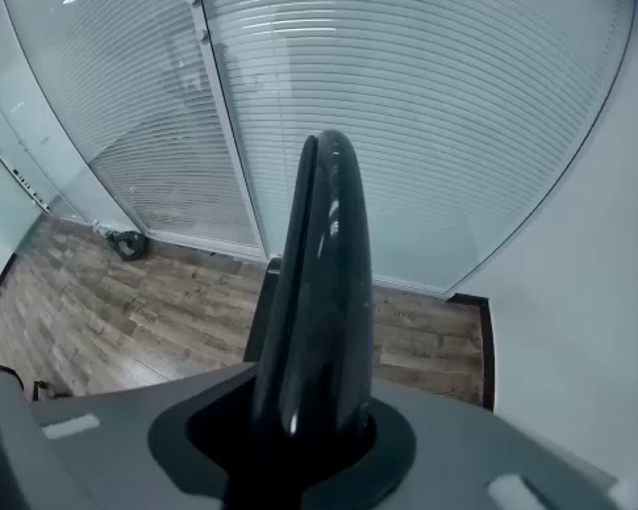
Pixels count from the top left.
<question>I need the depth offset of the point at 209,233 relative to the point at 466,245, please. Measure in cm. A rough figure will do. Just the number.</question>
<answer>32</answer>
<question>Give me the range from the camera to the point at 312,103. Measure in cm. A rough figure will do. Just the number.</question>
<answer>49</answer>
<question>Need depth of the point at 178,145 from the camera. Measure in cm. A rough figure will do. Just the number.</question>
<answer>63</answer>
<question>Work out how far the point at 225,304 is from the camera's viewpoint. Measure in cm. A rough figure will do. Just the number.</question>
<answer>102</answer>
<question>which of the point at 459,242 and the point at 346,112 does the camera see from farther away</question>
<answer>point at 459,242</answer>
